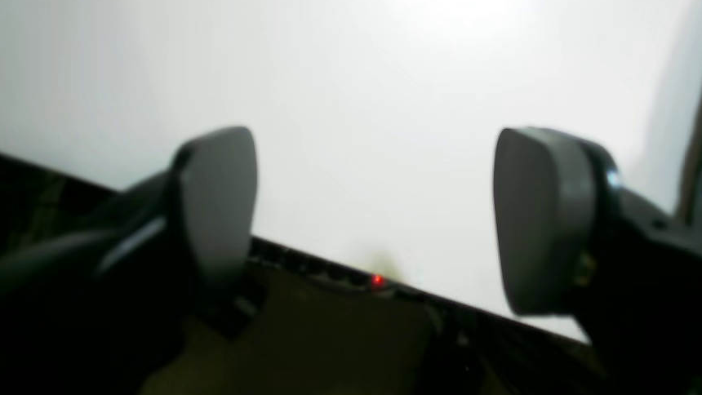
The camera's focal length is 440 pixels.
Input: Tell me how far into the scene pixel (162, 102) sits, measured from the camera. [m] Roughly is fine.
Output: That's 0.15 metres.
Input: So how far away from us is pixel (165, 128) in this picture, in m? Roughly is fine.
Output: About 0.15 metres from the camera.
Input: Estimate the real-world distance between pixel (157, 82) and pixel (575, 86). [m] Roughly is fine.
Output: About 0.15 metres.
